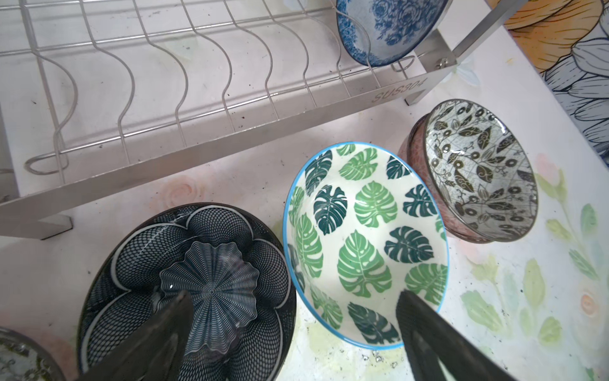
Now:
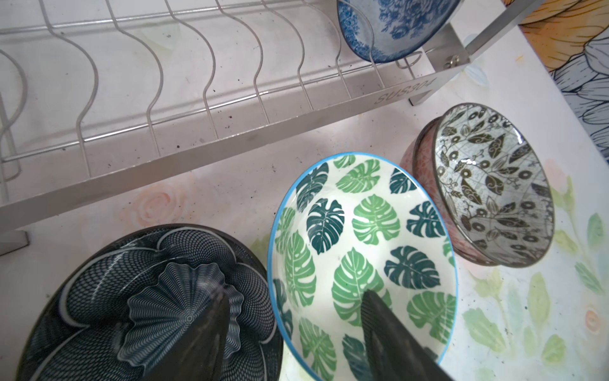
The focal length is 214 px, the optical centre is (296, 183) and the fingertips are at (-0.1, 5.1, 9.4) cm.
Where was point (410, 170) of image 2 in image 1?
[405, 158]
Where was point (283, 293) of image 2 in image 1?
[296, 258]
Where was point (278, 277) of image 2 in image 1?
[292, 244]
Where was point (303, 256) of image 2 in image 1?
[311, 235]
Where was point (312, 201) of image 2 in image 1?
[318, 187]
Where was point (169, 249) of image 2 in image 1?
[196, 228]
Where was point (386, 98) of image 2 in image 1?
[382, 97]
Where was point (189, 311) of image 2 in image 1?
[211, 286]
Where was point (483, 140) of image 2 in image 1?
[472, 133]
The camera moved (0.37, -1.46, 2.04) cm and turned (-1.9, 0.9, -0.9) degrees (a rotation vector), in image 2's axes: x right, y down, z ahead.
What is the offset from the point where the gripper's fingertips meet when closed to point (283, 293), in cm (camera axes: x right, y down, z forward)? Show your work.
Match in image 1: (296, 258)
Lens distortion: small
Corrected for the turn = (296, 258) rotated by (1.9, -0.9, 0.9) degrees = (292, 250)
Parallax in y = 250 - 293 = -43 px
Pixels from centre = 250 - 183 = 67 px
Depth = (focal length * move down - pixels from centre * move ahead) / parallax = (214 * (-1.46) - 67 * 2.04) / (-43) = (-312.44 - 136.68) / (-43) = -449.12 / (-43) = 10.4 cm
Right of the camera ~ -0.7 cm
Down from the camera ~ 5.0 cm
Offset = (right, down, depth) - fingertips = (-0.7, 5.0, 10.4) - (-0.1, 5.1, 9.4) = (-0.6, -0.1, 1.0) cm
Between the fingers? maybe
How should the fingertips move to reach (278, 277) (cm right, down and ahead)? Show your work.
Match in image 1: (292, 244)
Lens distortion: small
Corrected for the turn = (292, 244) rotated by (1.9, -0.9, 0.9) degrees = (288, 236)
Parallax in y = 236 - 277 = -41 px
Pixels from centre = 236 - 183 = 53 px
Depth = (focal length * move down - pixels from centre * move ahead) / parallax = (214 * (-1.46) - 53 * 2.04) / (-41) = (-312.44 - 108.12) / (-41) = -420.56 / (-41) = 10.3 cm
Right of the camera ~ -0.9 cm
Down from the camera ~ 4.2 cm
Offset = (right, down, depth) - fingertips = (-0.9, 4.2, 10.3) - (-0.1, 5.1, 9.4) = (-0.8, -0.9, 0.9) cm
Between the fingers? maybe
